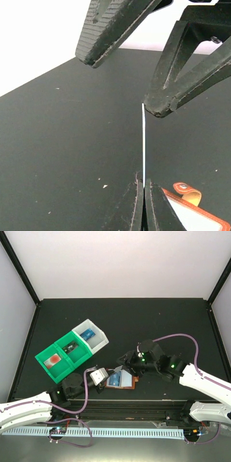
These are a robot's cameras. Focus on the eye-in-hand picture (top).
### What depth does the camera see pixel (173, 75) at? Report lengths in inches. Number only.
4.8

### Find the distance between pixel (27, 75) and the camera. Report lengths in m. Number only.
0.733

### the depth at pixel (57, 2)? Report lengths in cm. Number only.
74.7

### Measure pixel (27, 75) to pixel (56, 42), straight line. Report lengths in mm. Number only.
154

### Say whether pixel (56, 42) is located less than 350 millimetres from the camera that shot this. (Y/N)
N.

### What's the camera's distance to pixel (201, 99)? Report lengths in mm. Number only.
448

